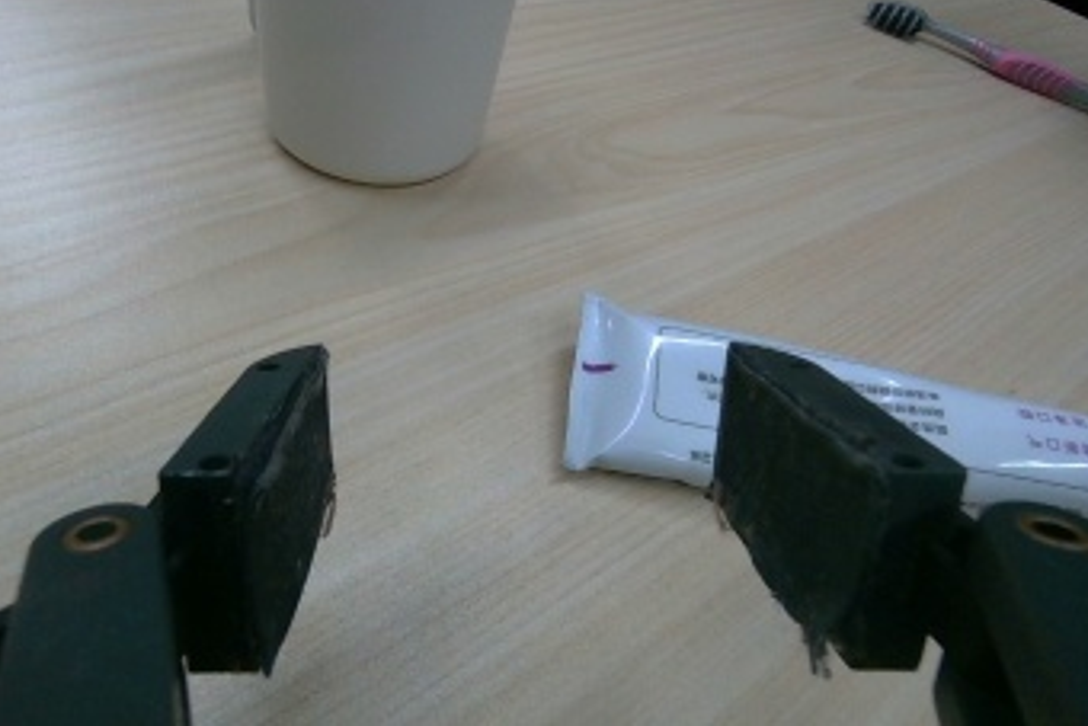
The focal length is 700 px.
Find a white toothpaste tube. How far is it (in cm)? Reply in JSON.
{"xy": [1048, 455], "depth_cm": 14.3}
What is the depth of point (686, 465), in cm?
14.7
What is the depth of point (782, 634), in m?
0.135
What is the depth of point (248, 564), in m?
0.068
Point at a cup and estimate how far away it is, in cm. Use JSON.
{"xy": [382, 30], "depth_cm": 16.8}
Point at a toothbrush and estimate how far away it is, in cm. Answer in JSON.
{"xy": [897, 17], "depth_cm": 36.3}
